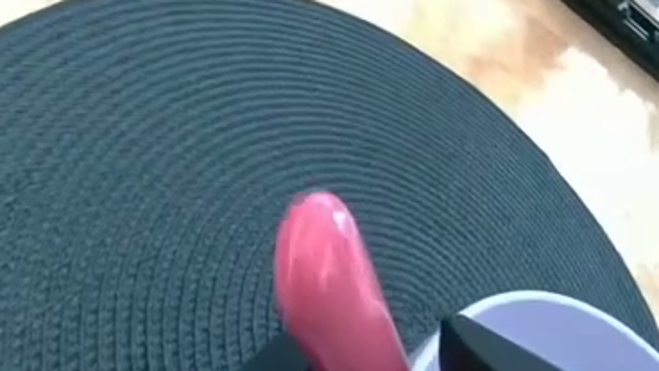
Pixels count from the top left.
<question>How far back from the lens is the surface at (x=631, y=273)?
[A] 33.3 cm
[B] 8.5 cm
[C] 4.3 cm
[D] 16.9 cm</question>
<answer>A</answer>
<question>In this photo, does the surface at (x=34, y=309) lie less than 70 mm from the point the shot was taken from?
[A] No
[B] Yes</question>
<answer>A</answer>
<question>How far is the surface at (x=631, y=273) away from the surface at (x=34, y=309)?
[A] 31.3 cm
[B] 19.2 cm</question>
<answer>A</answer>
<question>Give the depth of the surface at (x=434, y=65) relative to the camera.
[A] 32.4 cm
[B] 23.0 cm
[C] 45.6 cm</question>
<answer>A</answer>
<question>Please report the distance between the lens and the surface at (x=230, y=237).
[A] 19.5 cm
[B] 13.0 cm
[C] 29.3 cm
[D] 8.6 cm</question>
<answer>A</answer>
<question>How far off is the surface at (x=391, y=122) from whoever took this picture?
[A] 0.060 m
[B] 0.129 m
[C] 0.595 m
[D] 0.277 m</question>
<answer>D</answer>
